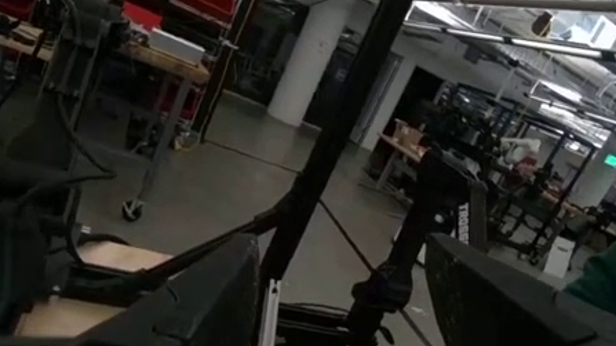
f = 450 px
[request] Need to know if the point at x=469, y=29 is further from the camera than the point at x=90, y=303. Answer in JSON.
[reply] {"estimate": true}
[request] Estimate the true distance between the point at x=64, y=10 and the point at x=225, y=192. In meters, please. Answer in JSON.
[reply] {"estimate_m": 3.34}
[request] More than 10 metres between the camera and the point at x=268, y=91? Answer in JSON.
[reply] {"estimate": false}
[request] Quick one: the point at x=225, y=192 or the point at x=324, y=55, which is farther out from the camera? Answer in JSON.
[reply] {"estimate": "point at x=324, y=55"}
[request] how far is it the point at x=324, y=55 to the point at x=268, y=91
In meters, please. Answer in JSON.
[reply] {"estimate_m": 0.87}
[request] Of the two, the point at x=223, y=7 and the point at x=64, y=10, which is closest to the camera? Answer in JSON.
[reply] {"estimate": "point at x=64, y=10"}
